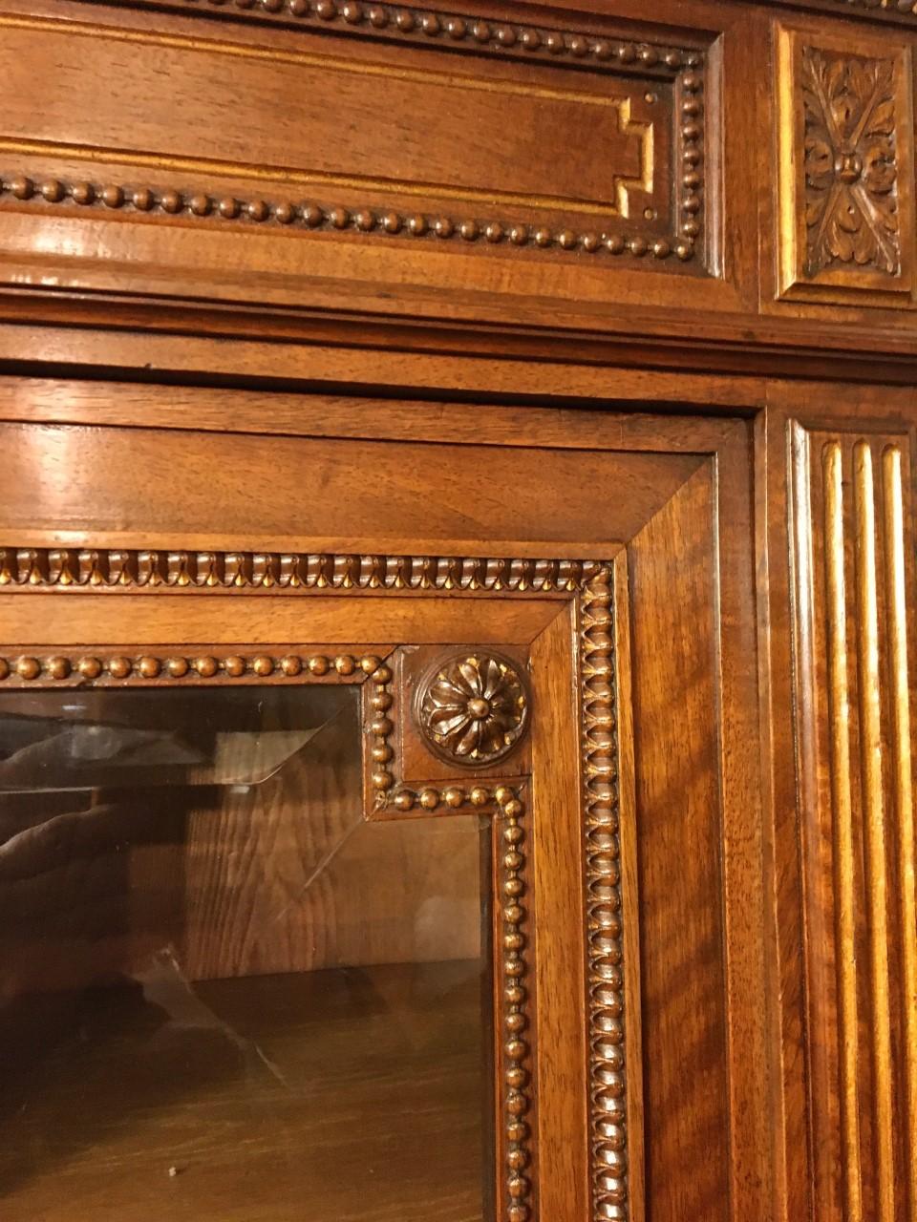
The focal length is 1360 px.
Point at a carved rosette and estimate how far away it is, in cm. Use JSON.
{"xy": [848, 161], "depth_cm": 48.8}
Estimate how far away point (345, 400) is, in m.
0.459
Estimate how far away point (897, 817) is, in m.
0.485
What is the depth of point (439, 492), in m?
0.468
